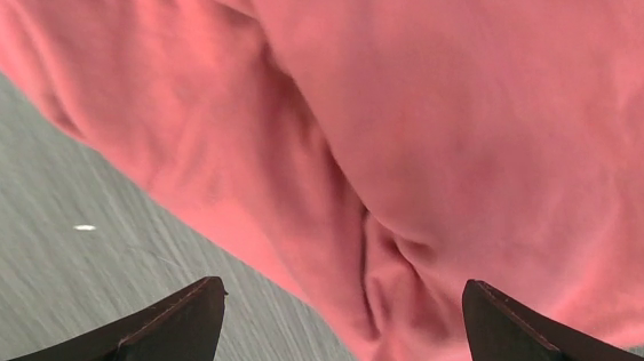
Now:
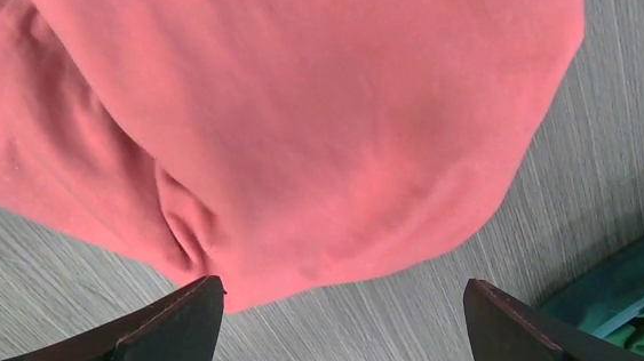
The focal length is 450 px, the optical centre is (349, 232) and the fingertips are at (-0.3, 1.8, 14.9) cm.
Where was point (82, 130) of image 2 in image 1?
[297, 170]
